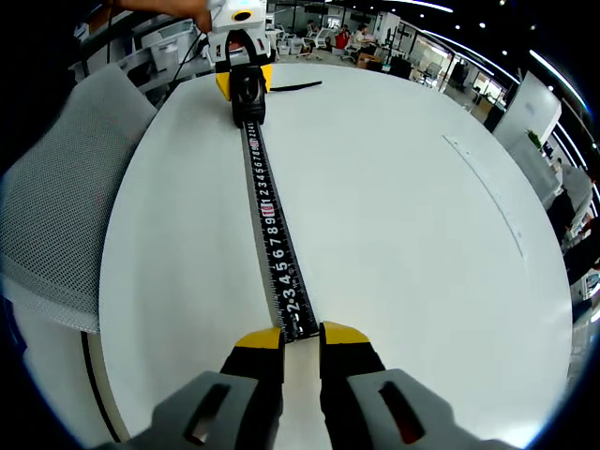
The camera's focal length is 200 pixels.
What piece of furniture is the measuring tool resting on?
Table
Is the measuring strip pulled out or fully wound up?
The measuring strip is pulled out.
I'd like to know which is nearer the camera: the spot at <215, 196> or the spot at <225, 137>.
spot at <215, 196>
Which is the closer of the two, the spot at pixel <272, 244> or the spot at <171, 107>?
spot at pixel <272, 244>
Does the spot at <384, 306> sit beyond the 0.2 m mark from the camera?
no
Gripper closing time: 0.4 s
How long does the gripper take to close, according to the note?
0.4 s
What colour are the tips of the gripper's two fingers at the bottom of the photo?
Yellow
